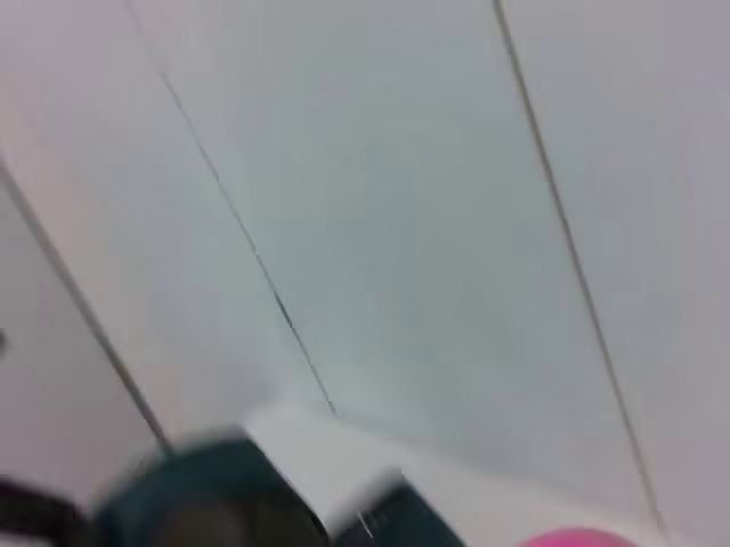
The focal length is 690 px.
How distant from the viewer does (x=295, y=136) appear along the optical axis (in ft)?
1.743

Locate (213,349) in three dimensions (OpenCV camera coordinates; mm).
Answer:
(-216, 100, 940)

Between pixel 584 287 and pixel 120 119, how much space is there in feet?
1.686

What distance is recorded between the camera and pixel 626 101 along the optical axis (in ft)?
1.110

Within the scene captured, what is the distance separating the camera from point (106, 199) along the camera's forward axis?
2.913 feet

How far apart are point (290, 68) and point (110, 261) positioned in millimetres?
654

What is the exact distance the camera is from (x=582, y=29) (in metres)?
0.331

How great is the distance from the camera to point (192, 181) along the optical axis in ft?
2.263

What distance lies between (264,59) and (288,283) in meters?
0.246

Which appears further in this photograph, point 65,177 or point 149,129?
point 65,177

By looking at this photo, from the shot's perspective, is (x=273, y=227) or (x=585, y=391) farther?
(x=273, y=227)

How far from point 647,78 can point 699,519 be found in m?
0.314

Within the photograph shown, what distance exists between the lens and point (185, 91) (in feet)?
1.966

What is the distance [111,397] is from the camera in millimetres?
1424

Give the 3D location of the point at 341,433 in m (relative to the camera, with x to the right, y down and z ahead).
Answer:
(-0.032, 0.163, 0.712)

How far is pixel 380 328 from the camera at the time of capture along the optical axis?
2.036 ft

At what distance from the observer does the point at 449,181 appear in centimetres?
45.2

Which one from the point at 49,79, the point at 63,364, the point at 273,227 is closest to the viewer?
the point at 273,227

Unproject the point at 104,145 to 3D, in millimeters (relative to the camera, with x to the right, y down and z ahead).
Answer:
(-303, -148, 788)

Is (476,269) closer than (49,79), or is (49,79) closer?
(476,269)

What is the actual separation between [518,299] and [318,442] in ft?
1.073

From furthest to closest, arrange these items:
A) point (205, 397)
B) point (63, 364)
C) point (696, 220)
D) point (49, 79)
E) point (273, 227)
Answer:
point (63, 364) > point (205, 397) > point (49, 79) > point (273, 227) > point (696, 220)

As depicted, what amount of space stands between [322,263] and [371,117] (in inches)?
7.40
